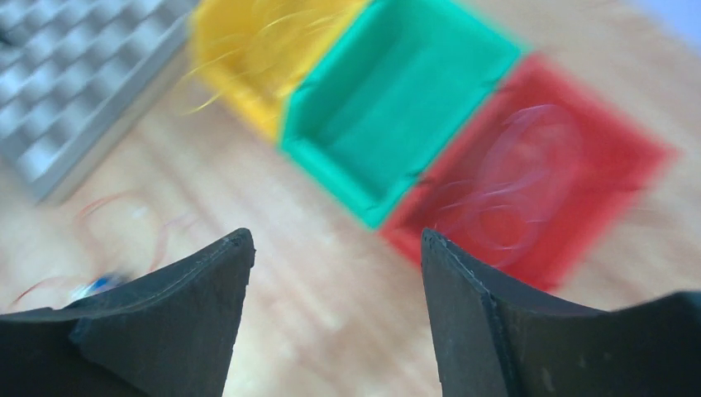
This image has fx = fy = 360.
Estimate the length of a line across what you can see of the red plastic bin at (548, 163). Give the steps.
True span: about 11.6 cm
Opposite edges: (459, 134), (588, 245)
Span in the image = sqrt((588 - 459)^2 + (245 - 134)^2) = 170 px
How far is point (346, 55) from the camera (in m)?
0.290
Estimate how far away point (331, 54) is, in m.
0.281
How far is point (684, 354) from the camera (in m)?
0.036
